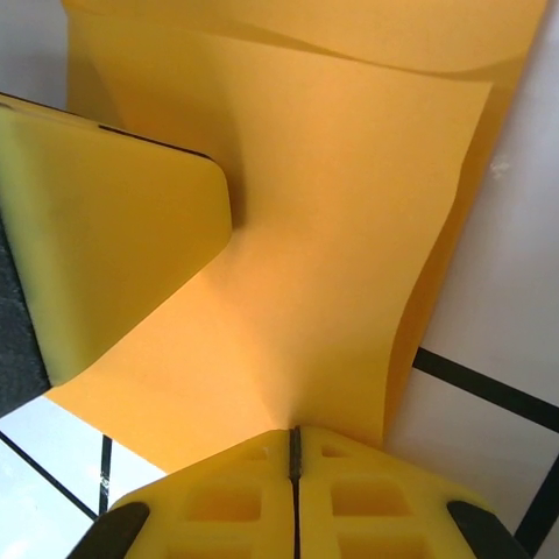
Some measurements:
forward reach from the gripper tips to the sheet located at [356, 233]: 0.5 centimeters
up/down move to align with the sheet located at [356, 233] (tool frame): up by 4.5 centimeters
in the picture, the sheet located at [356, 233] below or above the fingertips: above
